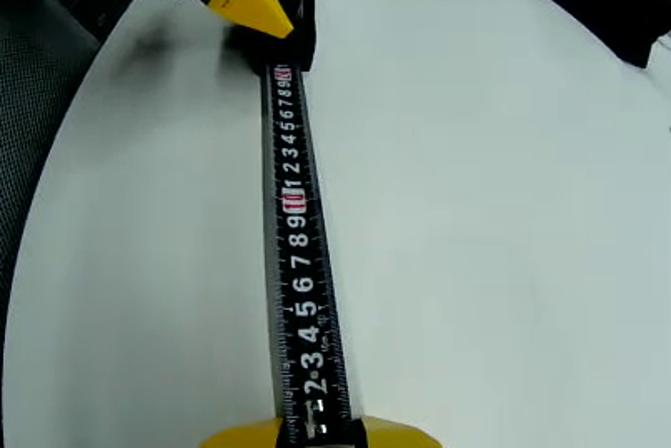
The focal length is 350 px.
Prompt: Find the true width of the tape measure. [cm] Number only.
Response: 2.4

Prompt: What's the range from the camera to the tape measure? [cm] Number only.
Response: 12.5

